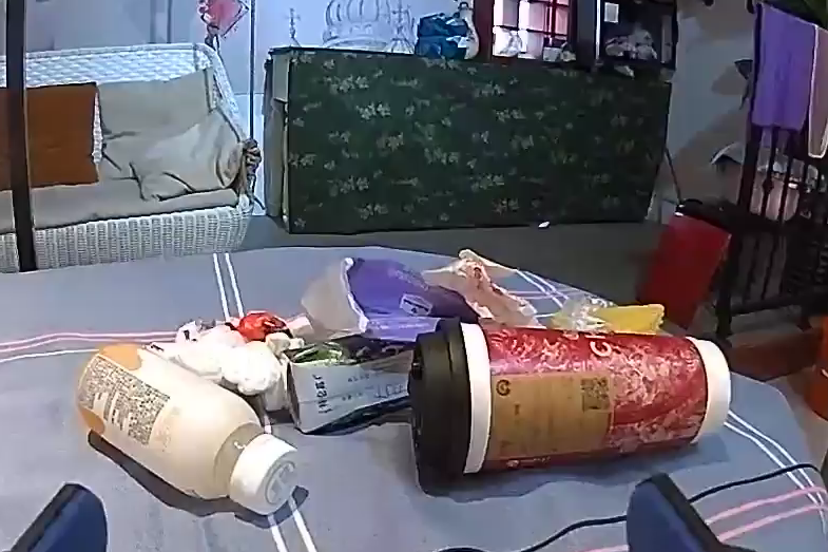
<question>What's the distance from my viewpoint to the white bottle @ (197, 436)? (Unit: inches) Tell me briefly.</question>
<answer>The camera is separated from the white bottle @ (197, 436) by 12.2 inches.</answer>
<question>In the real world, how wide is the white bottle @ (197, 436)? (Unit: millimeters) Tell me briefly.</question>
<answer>The white bottle @ (197, 436) is roughly 57 millimeters across.</answer>
